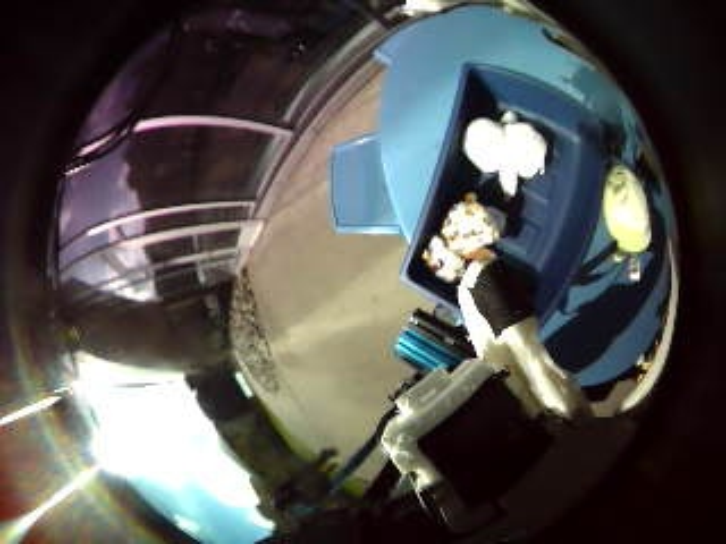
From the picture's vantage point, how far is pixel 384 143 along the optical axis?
0.35 meters

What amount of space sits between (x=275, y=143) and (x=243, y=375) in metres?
7.97

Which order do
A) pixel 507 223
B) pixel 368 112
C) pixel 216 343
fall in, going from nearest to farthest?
pixel 507 223 < pixel 368 112 < pixel 216 343

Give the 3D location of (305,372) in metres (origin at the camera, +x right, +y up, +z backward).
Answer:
(-1.057, -1.958, -2.795)

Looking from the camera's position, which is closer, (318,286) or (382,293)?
(382,293)

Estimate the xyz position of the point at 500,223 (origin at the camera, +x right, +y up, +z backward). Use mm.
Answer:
(227, 73, -229)

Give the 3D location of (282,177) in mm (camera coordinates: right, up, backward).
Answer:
(-927, 1050, -1750)

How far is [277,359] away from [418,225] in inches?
181.78

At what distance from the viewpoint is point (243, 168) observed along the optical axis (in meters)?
1.44

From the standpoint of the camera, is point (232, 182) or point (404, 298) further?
point (232, 182)

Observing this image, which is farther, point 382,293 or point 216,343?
point 216,343

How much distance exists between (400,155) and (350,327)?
1.65 meters

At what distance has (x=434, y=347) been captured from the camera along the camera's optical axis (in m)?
0.43

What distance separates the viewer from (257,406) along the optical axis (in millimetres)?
5297

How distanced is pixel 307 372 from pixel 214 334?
4625mm

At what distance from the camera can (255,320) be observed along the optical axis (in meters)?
3.64

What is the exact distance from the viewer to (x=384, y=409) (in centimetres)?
173.9

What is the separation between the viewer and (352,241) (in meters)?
1.45

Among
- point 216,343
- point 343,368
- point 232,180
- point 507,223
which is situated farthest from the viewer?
point 216,343

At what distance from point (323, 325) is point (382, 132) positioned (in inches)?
80.21

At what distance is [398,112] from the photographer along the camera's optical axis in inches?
11.87

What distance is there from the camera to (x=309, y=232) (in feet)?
5.83

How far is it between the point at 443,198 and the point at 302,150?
6.029 feet
